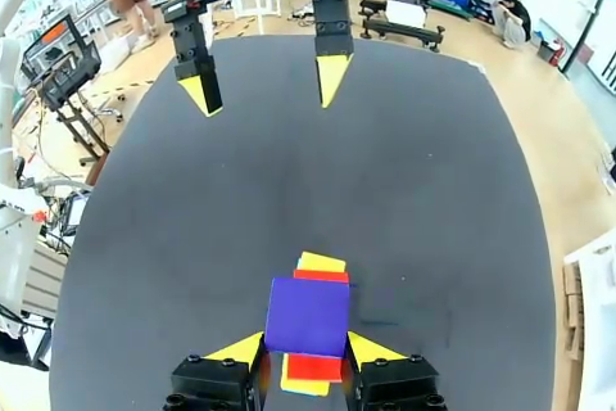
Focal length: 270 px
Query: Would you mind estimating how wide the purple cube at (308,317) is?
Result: Width-wise, the purple cube at (308,317) comes in at 0.029 m.
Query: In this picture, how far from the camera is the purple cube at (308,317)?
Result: The camera is separated from the purple cube at (308,317) by 0.098 m.
